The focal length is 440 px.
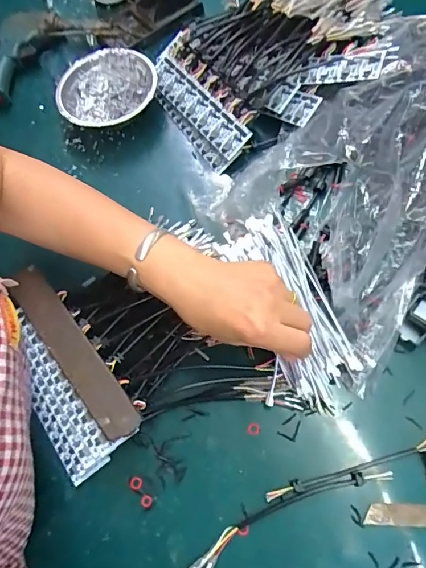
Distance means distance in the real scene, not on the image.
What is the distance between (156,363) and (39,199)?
192 millimetres

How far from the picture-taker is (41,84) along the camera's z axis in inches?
23.59

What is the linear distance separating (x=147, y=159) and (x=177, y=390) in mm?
291

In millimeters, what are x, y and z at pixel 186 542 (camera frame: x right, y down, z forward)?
(-24, 231, 390)

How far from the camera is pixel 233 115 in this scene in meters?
0.512

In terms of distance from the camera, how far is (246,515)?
0.392m

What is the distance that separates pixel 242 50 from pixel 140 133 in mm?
163

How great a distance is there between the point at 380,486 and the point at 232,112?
0.423m

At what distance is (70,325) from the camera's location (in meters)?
0.425

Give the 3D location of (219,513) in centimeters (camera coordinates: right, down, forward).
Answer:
(0.6, 20.8, 39.5)

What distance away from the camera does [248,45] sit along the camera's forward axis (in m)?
0.538

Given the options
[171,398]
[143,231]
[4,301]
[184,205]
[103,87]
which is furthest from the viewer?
[103,87]

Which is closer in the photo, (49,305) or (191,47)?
(49,305)

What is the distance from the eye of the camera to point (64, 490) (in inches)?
16.21

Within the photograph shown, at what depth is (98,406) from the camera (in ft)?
1.284

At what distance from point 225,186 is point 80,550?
1.323 feet

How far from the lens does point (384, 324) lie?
1.390ft

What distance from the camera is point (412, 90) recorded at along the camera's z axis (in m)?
0.429

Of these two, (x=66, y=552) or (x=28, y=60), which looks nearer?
(x=66, y=552)

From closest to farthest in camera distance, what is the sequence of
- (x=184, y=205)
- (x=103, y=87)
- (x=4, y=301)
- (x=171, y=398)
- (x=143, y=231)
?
1. (x=4, y=301)
2. (x=143, y=231)
3. (x=171, y=398)
4. (x=184, y=205)
5. (x=103, y=87)

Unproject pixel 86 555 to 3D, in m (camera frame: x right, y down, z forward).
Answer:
(-0.114, 0.244, 0.393)

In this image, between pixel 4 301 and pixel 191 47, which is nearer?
pixel 4 301

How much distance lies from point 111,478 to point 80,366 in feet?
0.365
